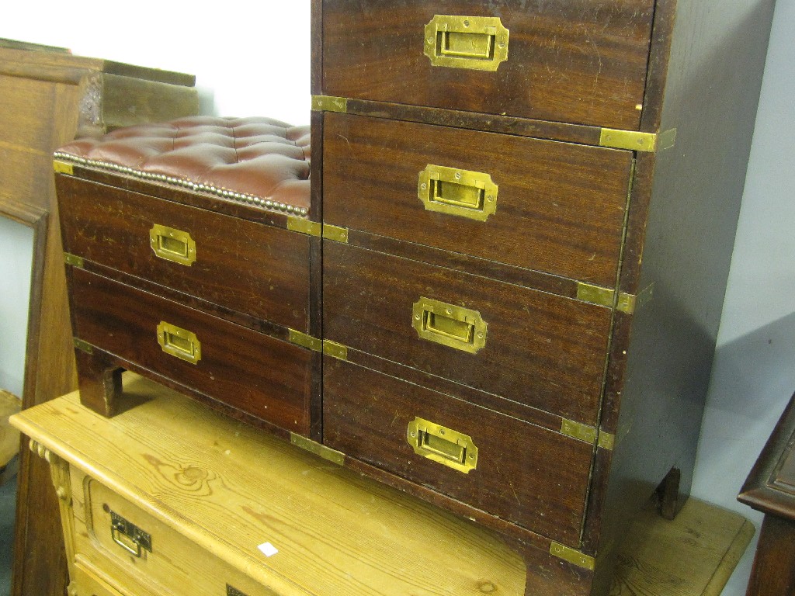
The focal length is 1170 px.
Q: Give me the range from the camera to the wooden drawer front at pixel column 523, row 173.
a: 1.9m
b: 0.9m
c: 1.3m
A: c
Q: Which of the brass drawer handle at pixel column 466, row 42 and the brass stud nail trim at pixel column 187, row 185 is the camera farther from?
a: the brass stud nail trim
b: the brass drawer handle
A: a
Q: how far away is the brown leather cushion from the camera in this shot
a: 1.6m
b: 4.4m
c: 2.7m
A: a
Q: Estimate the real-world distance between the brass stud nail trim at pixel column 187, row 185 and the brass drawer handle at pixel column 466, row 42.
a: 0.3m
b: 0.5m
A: b
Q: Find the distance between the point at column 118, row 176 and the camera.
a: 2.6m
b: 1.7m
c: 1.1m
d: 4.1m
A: b
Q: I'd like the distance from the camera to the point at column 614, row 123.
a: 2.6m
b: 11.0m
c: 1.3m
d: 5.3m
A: c
